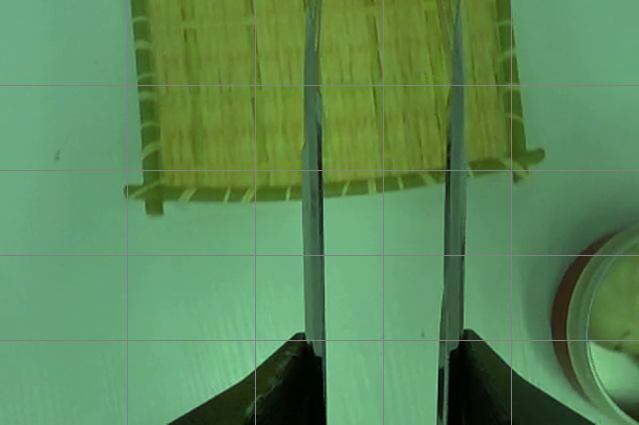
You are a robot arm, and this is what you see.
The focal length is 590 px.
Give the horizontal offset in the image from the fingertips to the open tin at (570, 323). That's 9.7 centimeters right.
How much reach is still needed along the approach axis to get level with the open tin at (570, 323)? 9.3 centimeters in the pointing direction.
